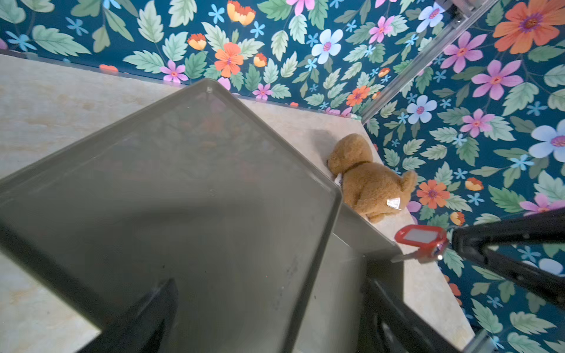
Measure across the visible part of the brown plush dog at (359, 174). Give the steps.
Actual size ≈ 21.8 cm
Edges: (330, 154), (405, 205)
Size in the image = √((405 − 330)² + (205 − 154)²) = 91 px
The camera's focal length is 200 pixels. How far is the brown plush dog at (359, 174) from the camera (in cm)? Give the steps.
Distance = focal length × actual size / size in the image = 200 × 21.8 / 91 = 47.9 cm
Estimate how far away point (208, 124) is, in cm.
19.7
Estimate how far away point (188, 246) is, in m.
0.14
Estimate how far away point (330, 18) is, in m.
0.48
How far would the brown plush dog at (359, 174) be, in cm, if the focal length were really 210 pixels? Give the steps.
Distance = focal length × actual size / size in the image = 210 × 21.8 / 91 = 50.3 cm
